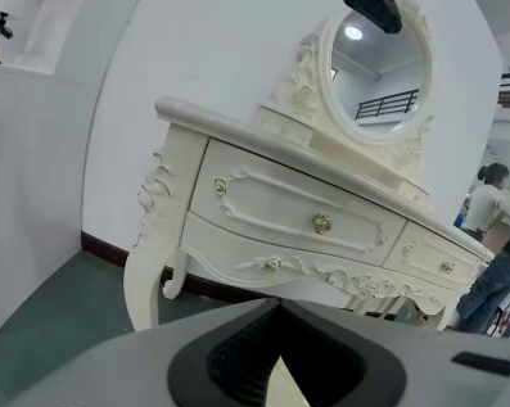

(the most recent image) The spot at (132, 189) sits seventy-three centimetres from the camera.
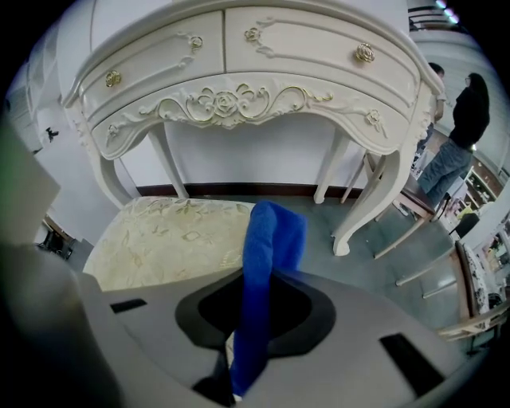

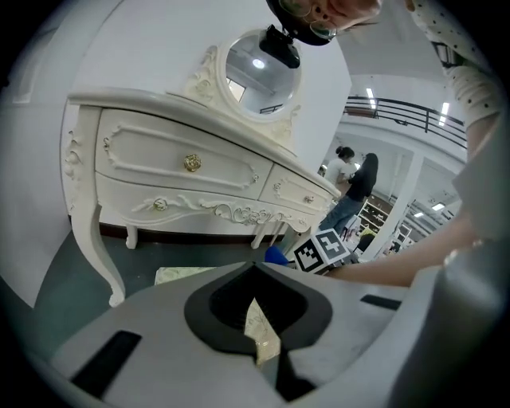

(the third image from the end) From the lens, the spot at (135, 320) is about thirty-six centimetres away.
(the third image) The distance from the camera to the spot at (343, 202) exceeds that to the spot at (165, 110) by one hundred twenty-six centimetres.
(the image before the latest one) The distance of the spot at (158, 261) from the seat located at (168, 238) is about three centimetres.
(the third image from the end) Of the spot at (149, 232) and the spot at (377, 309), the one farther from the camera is the spot at (377, 309).
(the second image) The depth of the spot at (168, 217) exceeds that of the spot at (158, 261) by five centimetres.
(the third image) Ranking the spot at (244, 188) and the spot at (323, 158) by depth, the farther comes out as the spot at (323, 158).
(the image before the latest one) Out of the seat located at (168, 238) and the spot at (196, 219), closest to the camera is the seat located at (168, 238).
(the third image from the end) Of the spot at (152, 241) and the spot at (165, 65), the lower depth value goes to the spot at (152, 241).
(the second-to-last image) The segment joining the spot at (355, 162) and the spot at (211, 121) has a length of eighty-six centimetres.
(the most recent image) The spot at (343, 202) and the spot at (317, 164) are seventy-nine centimetres apart.
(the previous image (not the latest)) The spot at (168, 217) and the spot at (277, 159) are sixty-three centimetres apart.
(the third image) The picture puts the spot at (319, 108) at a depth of seventy-one centimetres.
